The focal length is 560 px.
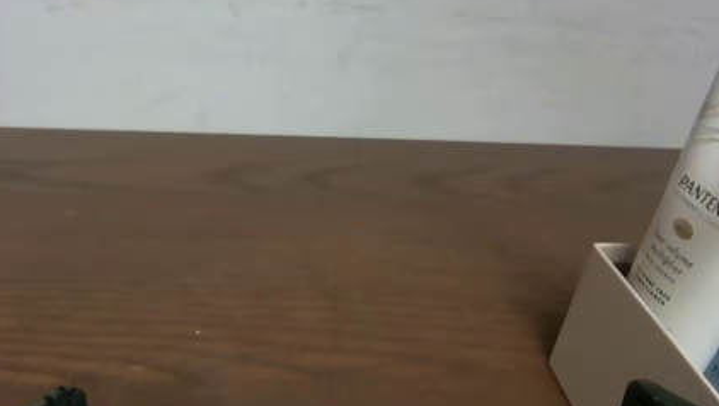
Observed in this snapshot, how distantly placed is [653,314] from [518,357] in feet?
0.368

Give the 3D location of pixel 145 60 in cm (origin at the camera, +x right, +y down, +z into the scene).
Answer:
(-21.9, -14.6, 56.2)

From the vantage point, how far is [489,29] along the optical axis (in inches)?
23.41

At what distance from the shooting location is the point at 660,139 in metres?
0.695

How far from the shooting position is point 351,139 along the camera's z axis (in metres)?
0.633

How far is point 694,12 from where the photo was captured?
615 millimetres

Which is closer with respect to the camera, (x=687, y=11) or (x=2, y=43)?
(x=2, y=43)

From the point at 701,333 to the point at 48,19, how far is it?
1.924 ft

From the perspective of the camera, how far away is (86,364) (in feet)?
1.019

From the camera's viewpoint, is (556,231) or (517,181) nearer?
(556,231)

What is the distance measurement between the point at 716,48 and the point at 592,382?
0.517 m

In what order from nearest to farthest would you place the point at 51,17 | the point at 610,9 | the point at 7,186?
the point at 7,186 < the point at 51,17 < the point at 610,9

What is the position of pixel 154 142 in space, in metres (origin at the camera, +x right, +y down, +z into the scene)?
(-0.215, -0.063, 0.575)

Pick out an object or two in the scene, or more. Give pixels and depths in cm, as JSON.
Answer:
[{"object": "container wall", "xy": [610, 353], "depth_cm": 28.5}]

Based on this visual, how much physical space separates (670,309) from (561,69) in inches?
16.78

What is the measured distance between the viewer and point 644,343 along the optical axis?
0.258 meters

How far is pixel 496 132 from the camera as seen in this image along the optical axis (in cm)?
65.9

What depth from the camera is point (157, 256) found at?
405mm
